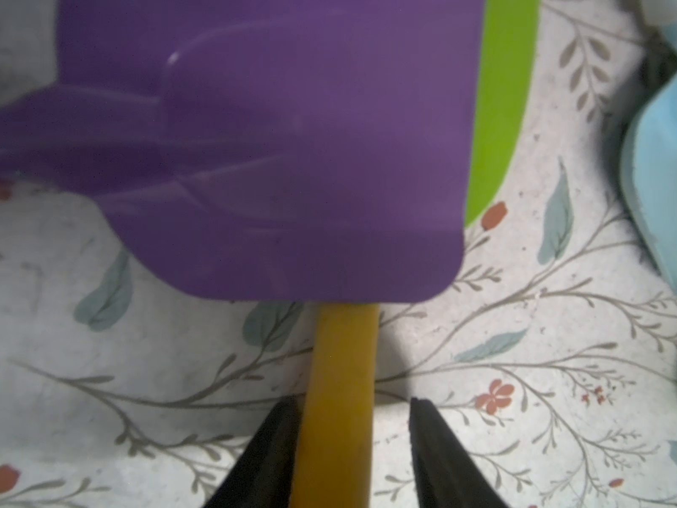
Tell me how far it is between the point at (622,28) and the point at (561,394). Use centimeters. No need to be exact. My estimate is 11 cm.
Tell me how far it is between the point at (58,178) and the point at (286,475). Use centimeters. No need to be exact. My estimate is 9 cm.
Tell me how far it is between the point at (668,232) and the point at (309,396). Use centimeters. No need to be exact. My estimate is 13 cm.
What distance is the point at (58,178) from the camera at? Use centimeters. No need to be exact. Estimated at 7 cm.
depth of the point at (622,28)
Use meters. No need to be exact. Looks like 0.08 m.
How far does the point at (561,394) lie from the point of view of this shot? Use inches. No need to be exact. About 4 in.
